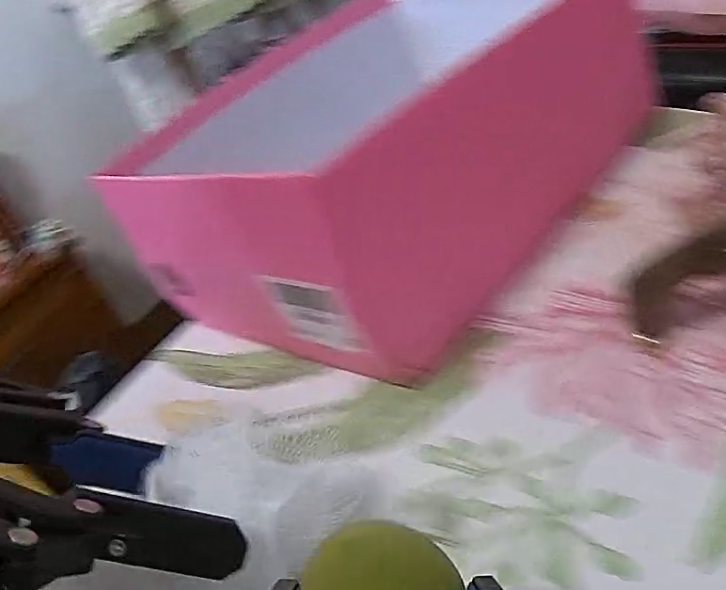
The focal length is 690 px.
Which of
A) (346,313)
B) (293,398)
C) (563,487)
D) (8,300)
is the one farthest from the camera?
(8,300)

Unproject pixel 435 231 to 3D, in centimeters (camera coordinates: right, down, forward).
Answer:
(3.0, -2.7, 29.6)

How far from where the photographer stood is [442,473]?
0.842 feet

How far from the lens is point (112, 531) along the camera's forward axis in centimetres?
16.6

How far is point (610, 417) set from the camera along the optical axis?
247 millimetres

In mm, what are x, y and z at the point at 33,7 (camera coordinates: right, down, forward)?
(-780, -729, 1467)

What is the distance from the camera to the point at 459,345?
1.030 feet

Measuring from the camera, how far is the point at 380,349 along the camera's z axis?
0.291 meters

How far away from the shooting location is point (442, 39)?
0.517m

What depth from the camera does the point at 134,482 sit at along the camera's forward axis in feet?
0.739

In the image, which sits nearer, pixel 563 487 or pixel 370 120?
pixel 563 487

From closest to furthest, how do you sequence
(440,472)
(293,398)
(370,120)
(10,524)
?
(10,524) < (440,472) < (293,398) < (370,120)

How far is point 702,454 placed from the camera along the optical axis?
21.7 centimetres

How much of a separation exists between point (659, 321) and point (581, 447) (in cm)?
7.3

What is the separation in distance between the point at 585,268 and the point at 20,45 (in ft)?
5.217

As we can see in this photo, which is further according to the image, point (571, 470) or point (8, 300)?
point (8, 300)

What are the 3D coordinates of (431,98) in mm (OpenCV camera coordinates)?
(27, -82, 281)

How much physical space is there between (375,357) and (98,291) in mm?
1201

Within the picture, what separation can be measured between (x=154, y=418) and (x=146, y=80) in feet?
3.131

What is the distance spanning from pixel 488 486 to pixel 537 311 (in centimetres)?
9.9

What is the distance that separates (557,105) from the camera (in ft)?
1.137

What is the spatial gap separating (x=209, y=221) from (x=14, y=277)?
114.8 centimetres

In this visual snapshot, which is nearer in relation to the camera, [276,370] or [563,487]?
[563,487]
